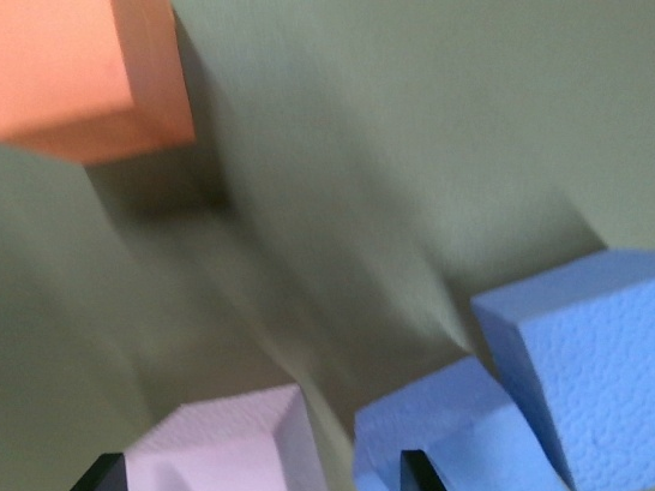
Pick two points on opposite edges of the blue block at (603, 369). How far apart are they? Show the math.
Real span ≈ 8.0 cm
Endpoints: (569, 265), (644, 489)
Span in the image = sqrt((644 - 569)^2 + (489 - 265)^2) = 236 px
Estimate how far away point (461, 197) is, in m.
0.193
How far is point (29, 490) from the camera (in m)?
0.242
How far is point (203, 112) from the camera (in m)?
0.208
